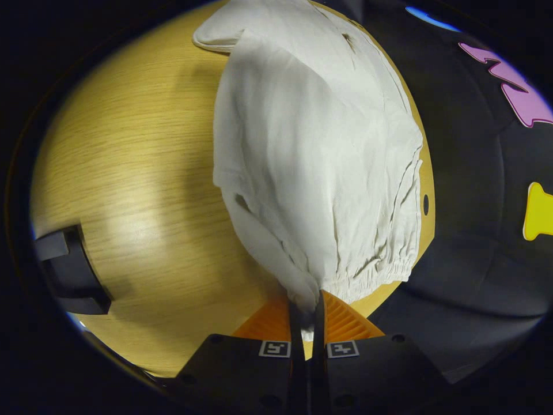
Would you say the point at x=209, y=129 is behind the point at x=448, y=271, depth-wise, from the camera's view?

No.

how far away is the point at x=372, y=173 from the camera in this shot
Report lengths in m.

~0.180 metres.

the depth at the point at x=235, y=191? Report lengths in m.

~0.114 metres.

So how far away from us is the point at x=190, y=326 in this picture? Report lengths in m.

~0.095 metres.

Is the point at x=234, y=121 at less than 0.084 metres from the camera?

No.

